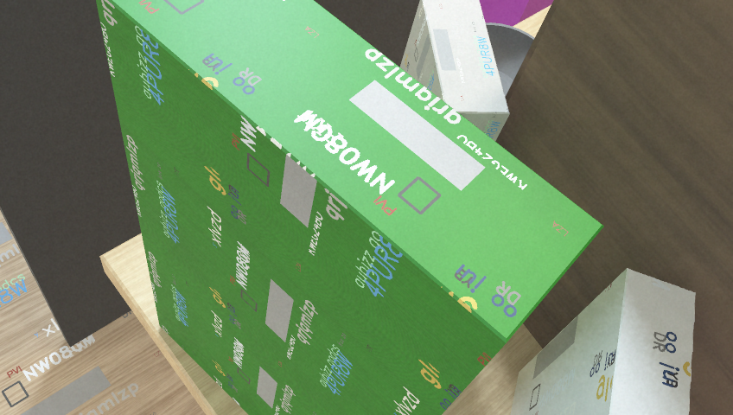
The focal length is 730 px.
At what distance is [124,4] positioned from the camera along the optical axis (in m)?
0.25

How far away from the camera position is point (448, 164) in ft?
0.78

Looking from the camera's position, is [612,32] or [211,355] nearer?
[612,32]

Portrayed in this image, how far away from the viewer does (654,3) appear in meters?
0.34

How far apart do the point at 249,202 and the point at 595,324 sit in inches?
9.10

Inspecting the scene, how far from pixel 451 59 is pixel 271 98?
0.763 feet

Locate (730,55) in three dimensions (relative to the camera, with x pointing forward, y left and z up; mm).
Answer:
(322, -161, 67)

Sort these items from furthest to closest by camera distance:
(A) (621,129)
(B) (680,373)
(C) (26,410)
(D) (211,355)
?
(C) (26,410), (D) (211,355), (A) (621,129), (B) (680,373)

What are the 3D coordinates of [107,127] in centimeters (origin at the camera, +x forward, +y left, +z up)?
(97.7, 34.8, 10.7)

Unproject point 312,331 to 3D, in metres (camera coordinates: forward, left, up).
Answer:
(0.309, 0.023, -0.053)

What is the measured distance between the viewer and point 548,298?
1.693 feet

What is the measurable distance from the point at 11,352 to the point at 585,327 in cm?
124.4

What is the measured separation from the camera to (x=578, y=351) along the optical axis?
421 millimetres

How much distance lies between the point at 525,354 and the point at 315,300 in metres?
0.30

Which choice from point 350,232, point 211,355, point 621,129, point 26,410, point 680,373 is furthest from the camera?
point 26,410

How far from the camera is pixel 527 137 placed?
461 mm

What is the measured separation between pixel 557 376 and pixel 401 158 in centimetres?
26.3

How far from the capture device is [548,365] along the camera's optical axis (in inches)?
18.49

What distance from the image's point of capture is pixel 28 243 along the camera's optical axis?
105.1 centimetres

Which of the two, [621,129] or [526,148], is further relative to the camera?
[526,148]

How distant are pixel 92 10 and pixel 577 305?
620 millimetres

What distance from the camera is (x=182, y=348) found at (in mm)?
502
